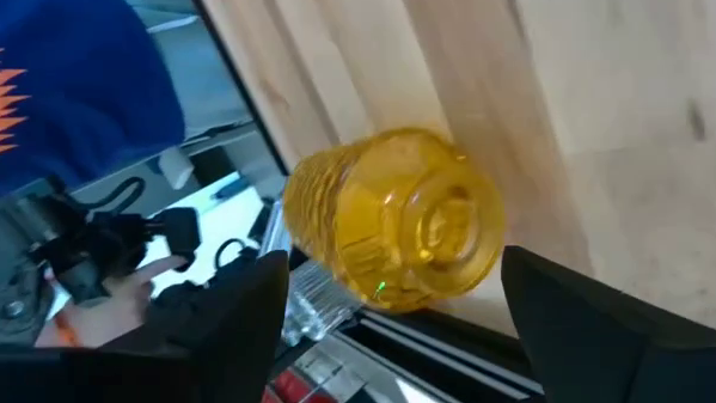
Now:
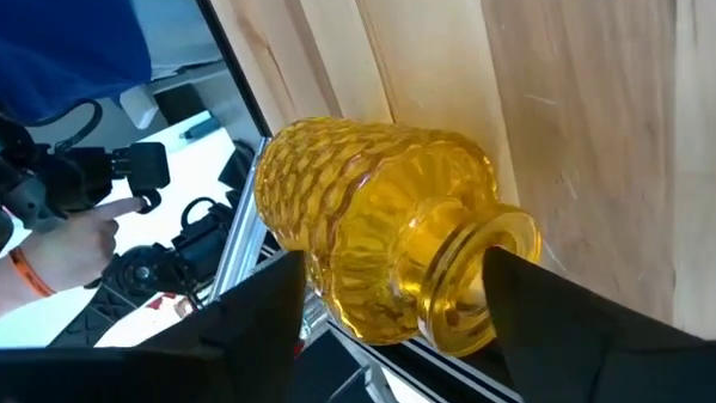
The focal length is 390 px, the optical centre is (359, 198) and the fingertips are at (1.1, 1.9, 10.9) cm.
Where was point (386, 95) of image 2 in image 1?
[373, 129]
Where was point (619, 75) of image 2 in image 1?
[511, 89]
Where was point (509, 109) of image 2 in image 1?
[455, 127]
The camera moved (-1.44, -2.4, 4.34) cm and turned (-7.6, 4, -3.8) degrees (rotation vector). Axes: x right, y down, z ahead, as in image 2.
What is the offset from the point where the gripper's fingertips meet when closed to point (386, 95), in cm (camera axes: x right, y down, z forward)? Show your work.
In image 1: (373, 129)
Lens distortion: small
With the camera's turn undone = (373, 129) rotated by (7.6, -4, 3.8) degrees = (352, 74)
Disparity in x = 352 - 386 = -34 px
Pixels from centre = 352 - 359 = -7 px
Depth = (focal length · move right - pixels from centre · move ahead) / disparity = (390 · (-1.44) - (-7) · 4.34) / (-34) = (-561.6 - (-30.38)) / (-34) = -531.22 / (-34) = 15.6 cm
Right of the camera = (x - centre x) · depth / focal length = (386 - 359) · 15.6 / 390 = 1.1 cm
Down from the camera = (y - centre y) · depth / focal length = (95 - 198) · 15.6 / 390 = -4.1 cm
Offset = (right, down, depth) - fingertips = (1.1, -4.1, 15.6) - (1.1, 1.9, 10.9) = (0.0, -6.0, 4.7) cm
Between the fingers? no
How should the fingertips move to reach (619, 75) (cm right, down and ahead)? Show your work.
In image 1: (511, 89)
Lens distortion: small
With the camera's turn undone = (511, 89) rotated by (7.6, -4, 3.8) degrees = (495, 44)
Disparity in x = 495 - 619 = -124 px
Pixels from centre = 495 - 359 = 136 px
Depth = (focal length · move right - pixels from centre · move ahead) / disparity = (390 · (-1.44) - 136 · 4.34) / (-124) = (-561.6 - 590.24) / (-124) = -1151.84 / (-124) = 9.3 cm
Right of the camera = (x - centre x) · depth / focal length = (619 - 359) · 9.3 / 390 = 6.2 cm
Down from the camera = (y - centre y) · depth / focal length = (75 - 198) · 9.3 / 390 = -2.9 cm
Offset = (right, down, depth) - fingertips = (6.2, -2.9, 9.3) - (1.1, 1.9, 10.9) = (5.1, -4.8, -1.6) cm
Between the fingers? no
